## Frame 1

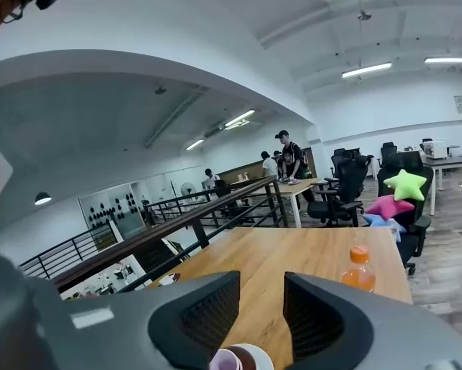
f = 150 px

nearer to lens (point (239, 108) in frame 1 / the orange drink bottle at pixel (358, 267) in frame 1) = orange drink bottle at pixel (358, 267) in frame 1
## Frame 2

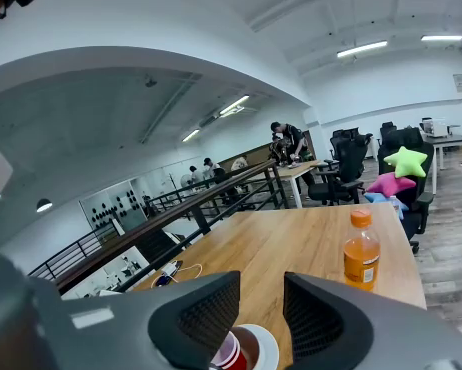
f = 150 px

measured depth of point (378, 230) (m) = 0.4
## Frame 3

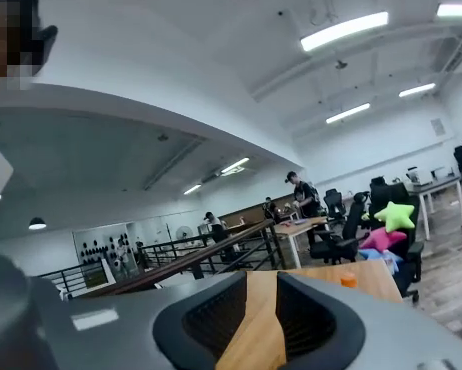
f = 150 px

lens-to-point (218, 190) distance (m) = 6.3
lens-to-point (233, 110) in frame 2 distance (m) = 4.7
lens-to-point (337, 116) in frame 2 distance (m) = 3.7
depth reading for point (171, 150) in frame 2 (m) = 6.4
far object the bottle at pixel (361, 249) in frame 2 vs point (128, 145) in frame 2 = point (128, 145) in frame 2
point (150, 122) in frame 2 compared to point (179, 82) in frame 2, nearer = point (179, 82) in frame 2
